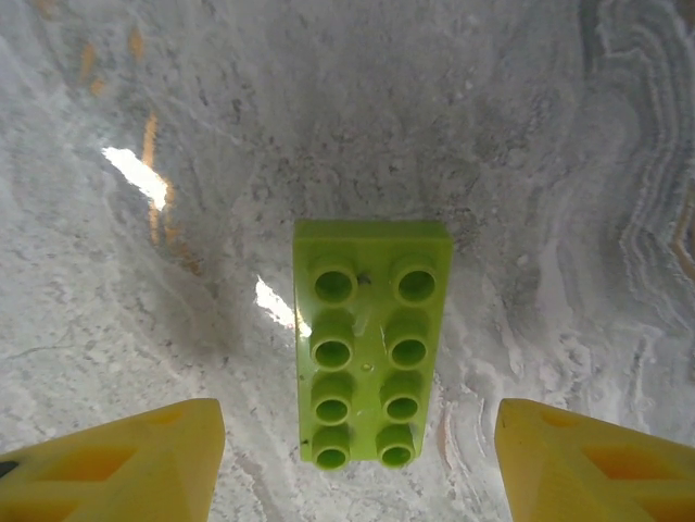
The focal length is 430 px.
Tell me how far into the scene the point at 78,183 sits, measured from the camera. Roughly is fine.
8 cm
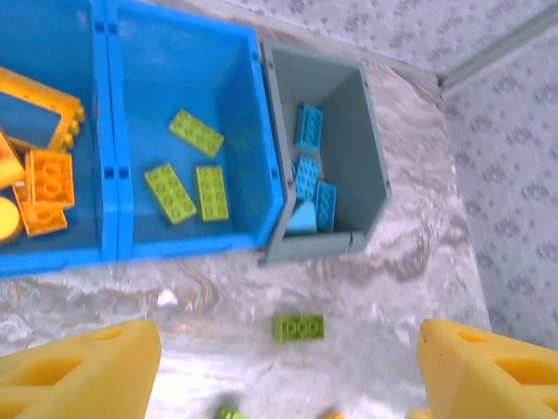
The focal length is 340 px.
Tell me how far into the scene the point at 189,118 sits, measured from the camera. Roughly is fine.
43 cm
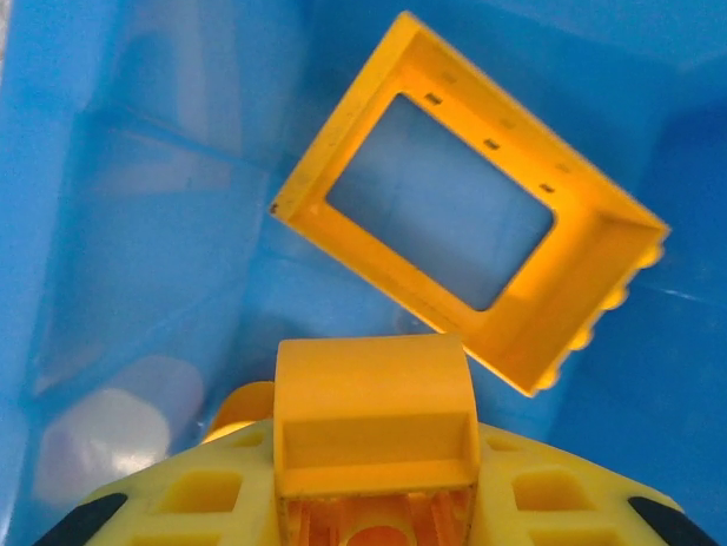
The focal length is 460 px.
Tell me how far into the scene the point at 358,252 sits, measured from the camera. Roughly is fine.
15 cm
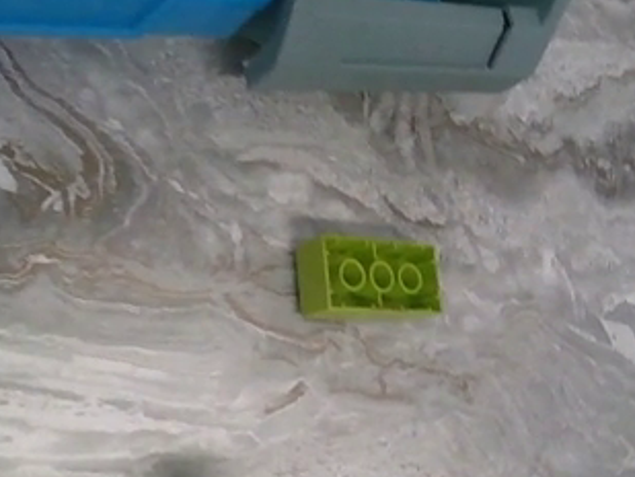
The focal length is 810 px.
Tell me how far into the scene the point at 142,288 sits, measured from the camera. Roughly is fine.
30 cm
